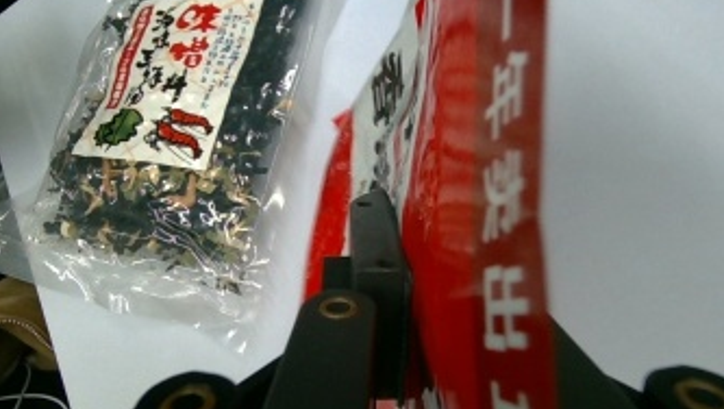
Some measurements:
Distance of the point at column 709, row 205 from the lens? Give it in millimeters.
~206 millimeters

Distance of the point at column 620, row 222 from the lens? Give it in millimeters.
~214 millimeters

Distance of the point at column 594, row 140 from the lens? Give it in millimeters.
~227 millimeters

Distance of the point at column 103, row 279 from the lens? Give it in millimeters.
~269 millimeters

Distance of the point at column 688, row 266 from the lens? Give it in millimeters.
~202 millimeters

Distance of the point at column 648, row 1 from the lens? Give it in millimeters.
~240 millimeters

